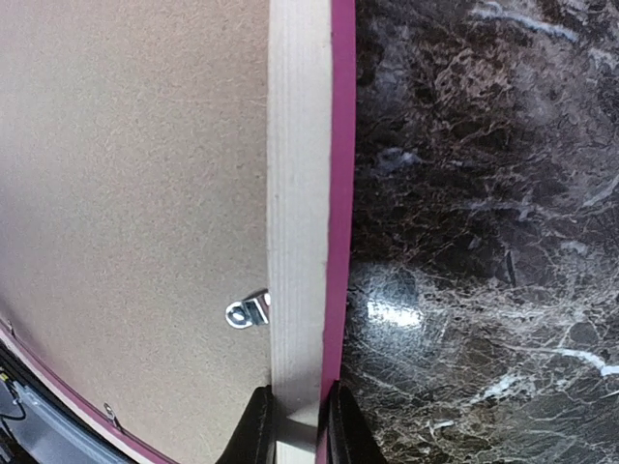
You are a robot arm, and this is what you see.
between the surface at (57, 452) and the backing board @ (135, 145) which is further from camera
The surface at (57, 452)
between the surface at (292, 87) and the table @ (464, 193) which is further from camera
The table @ (464, 193)
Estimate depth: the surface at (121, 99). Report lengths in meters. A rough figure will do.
0.13 meters
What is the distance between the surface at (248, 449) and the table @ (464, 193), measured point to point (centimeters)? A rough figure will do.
11 centimeters
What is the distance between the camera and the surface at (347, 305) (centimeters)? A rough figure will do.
15 centimeters
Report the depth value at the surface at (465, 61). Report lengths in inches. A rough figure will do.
4 inches
